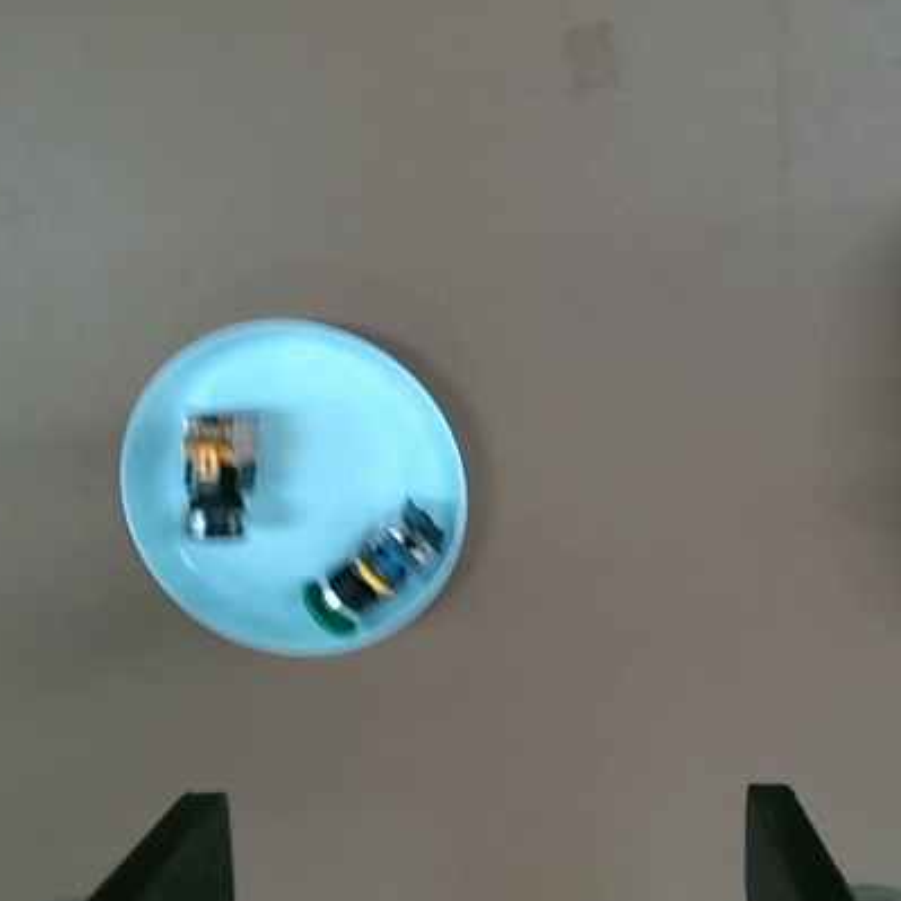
(1) Turn this picture upside down. Is the orange switch at pixel <222, 473> then on the left or right of the green-capped switch at pixel <371, 581>?
Solution: right
(2) Suppose two copies of the orange switch at pixel <222, 473> slid sideways at the same speed in opposite directions. Which way, right or left, is the one that exits the photo last going?
Solution: right
